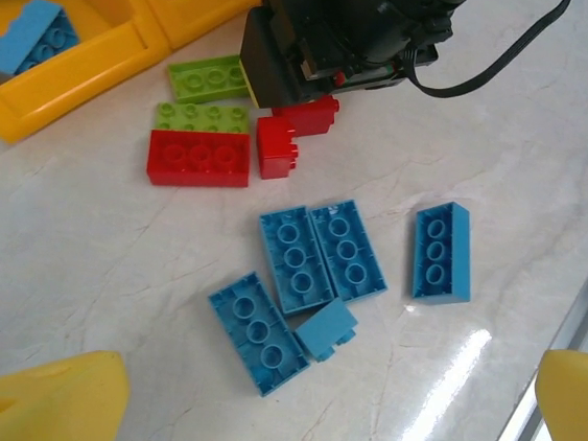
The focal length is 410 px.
Scanning upward from the bottom edge of the image, which of the lime-green studded brick at (203, 80) or the blue brick at (273, 356) do you hit last?
[A] the lime-green studded brick [B] the blue brick
A
Which way should the lime-green studded brick at (203, 80) slide to get closer to the centre of the photo, right or left?
[A] right [B] left
A
